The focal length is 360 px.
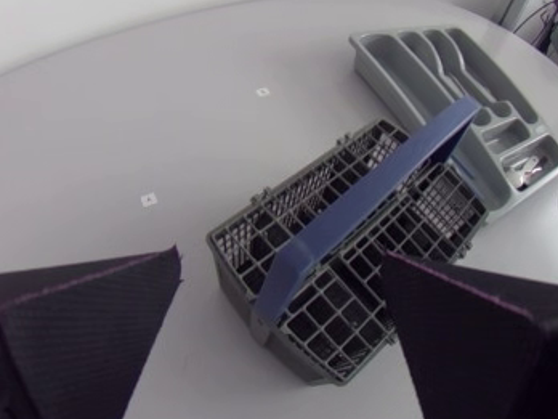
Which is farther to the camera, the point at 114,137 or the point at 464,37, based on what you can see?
the point at 464,37

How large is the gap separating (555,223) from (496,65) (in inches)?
12.52

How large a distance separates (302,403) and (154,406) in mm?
142

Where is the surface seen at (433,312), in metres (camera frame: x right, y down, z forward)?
(0.033, 0.023, 0.073)

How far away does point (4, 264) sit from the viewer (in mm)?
344

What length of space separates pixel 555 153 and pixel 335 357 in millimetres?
560

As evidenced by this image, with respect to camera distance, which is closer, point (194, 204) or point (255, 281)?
point (255, 281)

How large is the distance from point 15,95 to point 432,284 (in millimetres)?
651

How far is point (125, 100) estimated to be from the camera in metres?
0.487

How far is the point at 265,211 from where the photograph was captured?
286 millimetres

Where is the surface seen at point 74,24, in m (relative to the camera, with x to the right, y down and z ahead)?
(-0.374, -0.318, 0.517)

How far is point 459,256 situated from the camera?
282 millimetres

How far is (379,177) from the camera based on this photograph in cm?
19.2

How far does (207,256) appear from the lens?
0.388 m

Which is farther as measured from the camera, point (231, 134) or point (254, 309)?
point (231, 134)

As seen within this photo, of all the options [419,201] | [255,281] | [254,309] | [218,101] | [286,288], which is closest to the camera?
[286,288]

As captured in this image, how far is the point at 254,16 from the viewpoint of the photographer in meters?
0.625

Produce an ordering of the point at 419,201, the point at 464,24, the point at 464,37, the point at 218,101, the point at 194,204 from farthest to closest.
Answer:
1. the point at 464,24
2. the point at 464,37
3. the point at 218,101
4. the point at 194,204
5. the point at 419,201

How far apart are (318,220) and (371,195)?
0.032 metres

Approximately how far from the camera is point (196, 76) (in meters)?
0.524

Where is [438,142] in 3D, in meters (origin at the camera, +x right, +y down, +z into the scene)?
(0.100, -0.040, 0.210)

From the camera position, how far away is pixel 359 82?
0.556 meters
